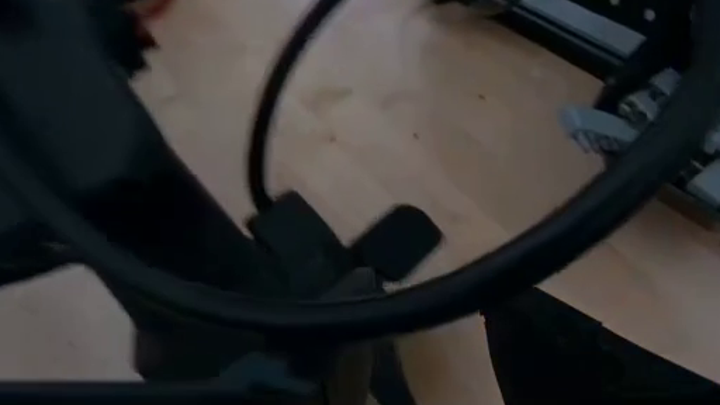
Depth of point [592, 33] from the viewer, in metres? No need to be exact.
It's about 0.38 metres away.
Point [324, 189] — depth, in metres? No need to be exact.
That's 0.35 metres.
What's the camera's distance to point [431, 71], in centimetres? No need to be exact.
I'd say 42 centimetres.
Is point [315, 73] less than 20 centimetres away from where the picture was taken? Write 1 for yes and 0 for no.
0
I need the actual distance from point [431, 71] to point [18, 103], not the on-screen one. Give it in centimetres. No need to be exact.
Best guess: 36 centimetres.
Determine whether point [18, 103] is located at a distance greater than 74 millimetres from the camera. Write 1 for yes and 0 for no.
1
